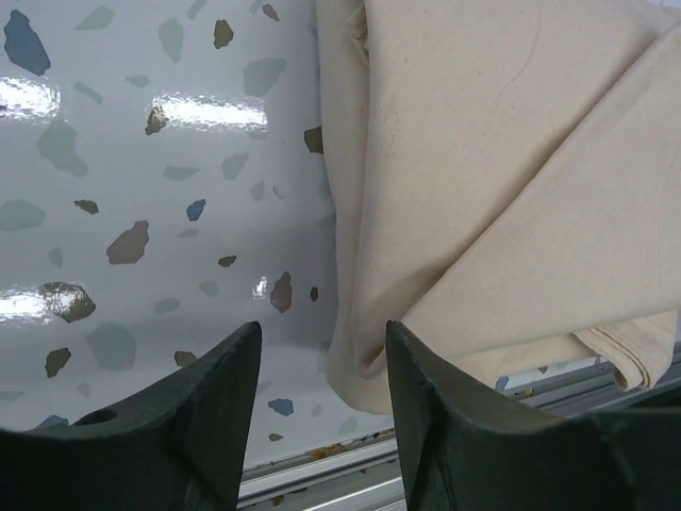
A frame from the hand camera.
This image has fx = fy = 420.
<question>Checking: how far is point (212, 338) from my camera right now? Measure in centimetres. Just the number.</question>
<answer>20.1</answer>
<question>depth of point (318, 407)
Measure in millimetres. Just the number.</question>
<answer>234</answer>
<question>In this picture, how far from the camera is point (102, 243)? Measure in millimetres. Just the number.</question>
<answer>174</answer>
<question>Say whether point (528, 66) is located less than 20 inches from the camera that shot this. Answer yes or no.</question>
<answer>yes</answer>
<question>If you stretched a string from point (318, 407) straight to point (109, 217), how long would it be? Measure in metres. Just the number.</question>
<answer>0.145</answer>
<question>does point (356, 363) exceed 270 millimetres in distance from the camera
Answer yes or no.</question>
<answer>no</answer>
